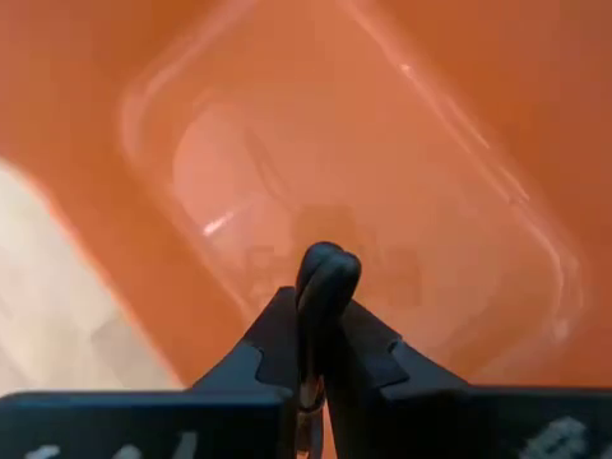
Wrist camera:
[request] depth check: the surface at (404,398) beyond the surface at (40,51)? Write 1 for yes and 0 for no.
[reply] 0
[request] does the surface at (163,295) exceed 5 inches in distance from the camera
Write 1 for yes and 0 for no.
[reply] 1
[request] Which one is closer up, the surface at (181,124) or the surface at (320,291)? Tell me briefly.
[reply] The surface at (320,291), it seems.
